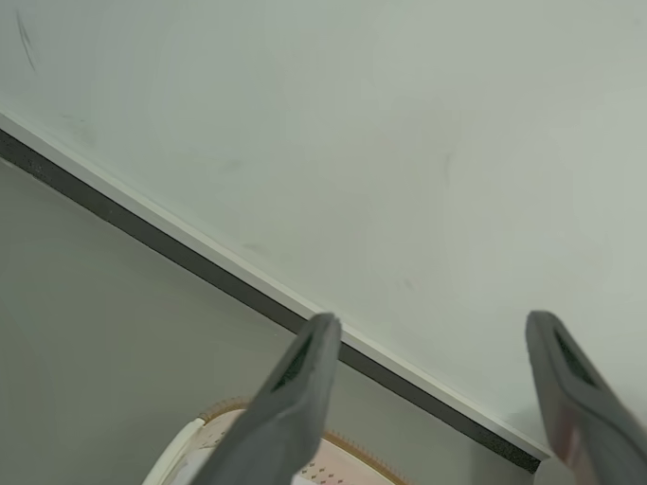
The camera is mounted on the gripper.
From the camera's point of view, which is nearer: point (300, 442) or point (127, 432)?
Point (300, 442)
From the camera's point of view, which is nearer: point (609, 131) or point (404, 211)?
Point (609, 131)
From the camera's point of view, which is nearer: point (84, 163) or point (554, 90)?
Point (554, 90)
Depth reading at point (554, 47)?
0.468 metres
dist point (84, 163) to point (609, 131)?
0.663 metres
